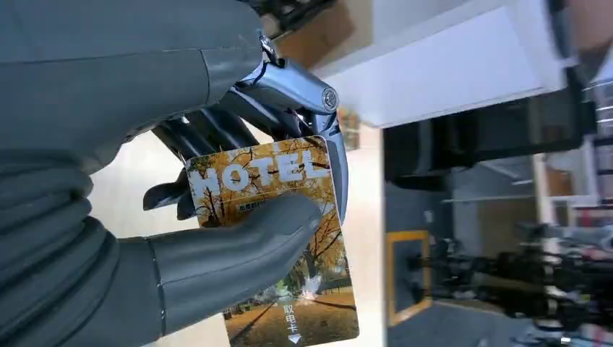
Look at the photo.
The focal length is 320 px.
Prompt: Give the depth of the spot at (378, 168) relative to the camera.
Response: From the viewpoint of this photo, the spot at (378, 168) is 43.1 cm away.

